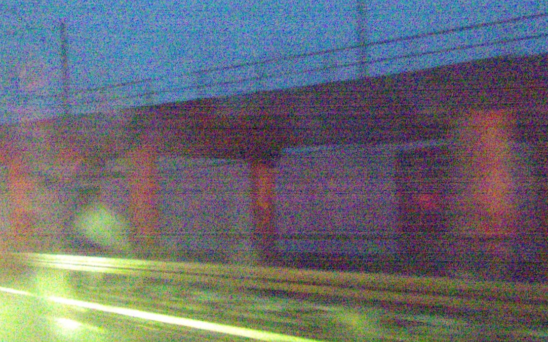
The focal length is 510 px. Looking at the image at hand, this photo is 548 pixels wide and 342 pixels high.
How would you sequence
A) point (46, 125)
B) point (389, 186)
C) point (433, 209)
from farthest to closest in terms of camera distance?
point (433, 209), point (389, 186), point (46, 125)

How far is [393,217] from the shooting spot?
2883 cm

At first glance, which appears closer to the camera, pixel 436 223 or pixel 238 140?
pixel 238 140

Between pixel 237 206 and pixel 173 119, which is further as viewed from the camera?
pixel 237 206

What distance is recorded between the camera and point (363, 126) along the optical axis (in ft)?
55.8

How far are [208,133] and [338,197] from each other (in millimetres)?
13747

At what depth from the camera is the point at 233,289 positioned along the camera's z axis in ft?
28.2

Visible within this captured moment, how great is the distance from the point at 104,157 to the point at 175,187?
18173 mm

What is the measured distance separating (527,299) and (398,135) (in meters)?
12.5

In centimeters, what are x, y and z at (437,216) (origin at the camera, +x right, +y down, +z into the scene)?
(1046, 285, 3238)

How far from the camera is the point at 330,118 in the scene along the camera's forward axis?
16811mm

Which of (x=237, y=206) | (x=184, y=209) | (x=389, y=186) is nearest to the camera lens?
(x=389, y=186)

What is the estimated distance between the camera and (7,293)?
1062cm

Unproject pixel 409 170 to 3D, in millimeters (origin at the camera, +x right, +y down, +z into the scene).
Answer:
(7617, -8, 28612)

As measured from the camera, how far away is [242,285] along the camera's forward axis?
7010mm

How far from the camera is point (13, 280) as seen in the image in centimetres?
1189

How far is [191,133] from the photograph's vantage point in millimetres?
19979

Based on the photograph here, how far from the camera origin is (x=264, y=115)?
659 inches

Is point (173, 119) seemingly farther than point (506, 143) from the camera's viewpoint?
Yes

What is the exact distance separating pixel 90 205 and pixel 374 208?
33403 millimetres

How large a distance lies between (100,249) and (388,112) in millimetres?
41149

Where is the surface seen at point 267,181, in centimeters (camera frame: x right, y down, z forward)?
(-34, 52, 2523)

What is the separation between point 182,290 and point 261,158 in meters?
16.4
